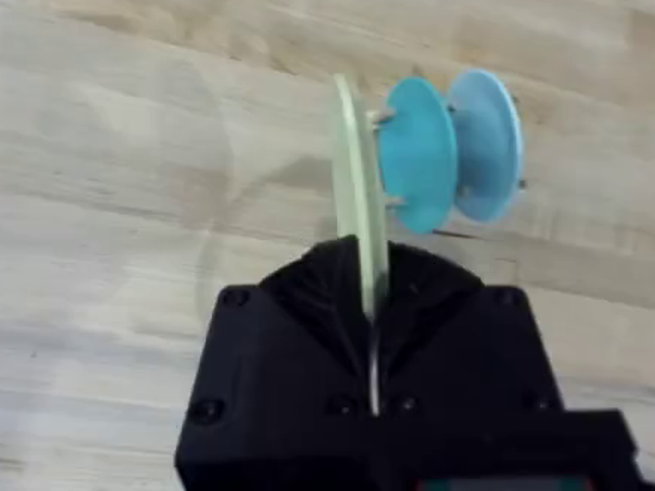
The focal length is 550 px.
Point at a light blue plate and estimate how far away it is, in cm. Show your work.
Position in the image: (415, 135)
Endpoints: (409, 78), (426, 232)
Size in the image = √((426 − 409)² + (232 − 78)²) = 155 px
Real size ≈ 11.1 cm
Depth = focal length × real size / size in the image = 550 × 11.1 / 155 = 39.4 cm
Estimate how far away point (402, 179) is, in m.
0.427
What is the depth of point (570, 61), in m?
0.494
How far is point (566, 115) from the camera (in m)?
0.495
